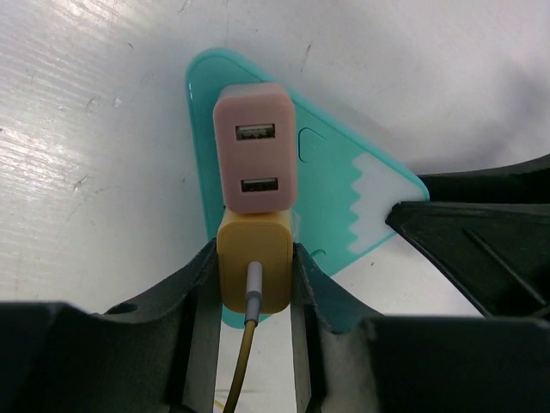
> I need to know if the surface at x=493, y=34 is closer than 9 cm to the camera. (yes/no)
no
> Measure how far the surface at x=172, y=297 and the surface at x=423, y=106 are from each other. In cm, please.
I get 20.7 cm.
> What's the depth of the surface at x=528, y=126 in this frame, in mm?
It's 265 mm away.
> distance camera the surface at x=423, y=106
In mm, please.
Somewhere near 222 mm.
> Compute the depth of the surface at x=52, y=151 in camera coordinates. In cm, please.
Depth: 15.7 cm.
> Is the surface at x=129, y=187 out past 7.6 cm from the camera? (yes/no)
yes
